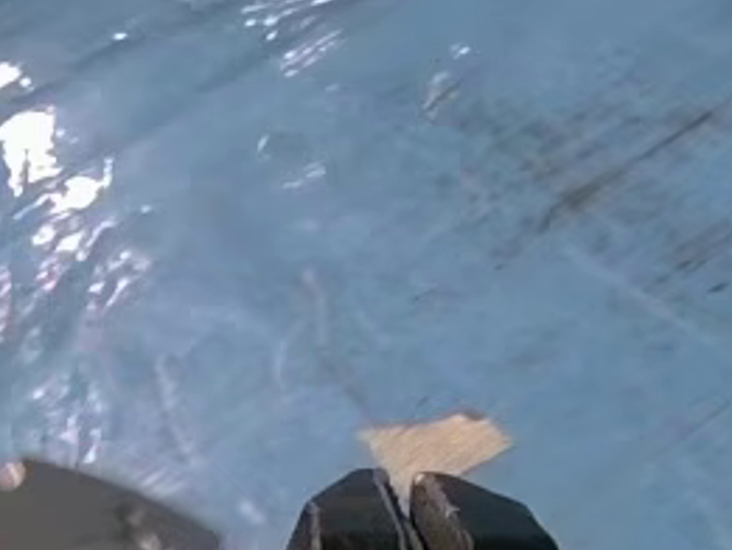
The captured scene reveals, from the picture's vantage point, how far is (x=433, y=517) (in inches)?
3.35

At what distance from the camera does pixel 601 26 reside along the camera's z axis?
34.3cm

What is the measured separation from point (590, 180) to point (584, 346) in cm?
6.0

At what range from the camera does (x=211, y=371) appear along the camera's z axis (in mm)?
275

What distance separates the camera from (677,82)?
304mm

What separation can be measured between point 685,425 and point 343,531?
0.144m

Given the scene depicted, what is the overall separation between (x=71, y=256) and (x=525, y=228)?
149 mm

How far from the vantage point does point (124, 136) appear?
0.400 meters

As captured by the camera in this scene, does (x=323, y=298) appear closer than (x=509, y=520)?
No

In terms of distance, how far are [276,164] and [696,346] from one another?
0.161m

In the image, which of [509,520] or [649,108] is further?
[649,108]

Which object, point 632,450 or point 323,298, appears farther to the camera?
point 323,298

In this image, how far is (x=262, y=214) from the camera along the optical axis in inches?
12.90

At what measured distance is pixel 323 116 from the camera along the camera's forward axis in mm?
359

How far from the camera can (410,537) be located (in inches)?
3.22

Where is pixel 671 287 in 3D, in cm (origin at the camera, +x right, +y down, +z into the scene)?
(6.4, 0.3, 24.2)

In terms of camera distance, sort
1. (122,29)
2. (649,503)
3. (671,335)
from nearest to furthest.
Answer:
(649,503)
(671,335)
(122,29)

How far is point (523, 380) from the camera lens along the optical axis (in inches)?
9.25

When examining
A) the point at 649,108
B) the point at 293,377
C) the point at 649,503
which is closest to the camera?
the point at 649,503

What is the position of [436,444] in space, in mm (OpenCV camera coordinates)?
(14, 35, 228)

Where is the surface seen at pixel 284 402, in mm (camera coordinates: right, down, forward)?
(-19, 30, 256)

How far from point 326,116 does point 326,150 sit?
0.79 inches

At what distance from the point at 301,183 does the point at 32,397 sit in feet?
0.329
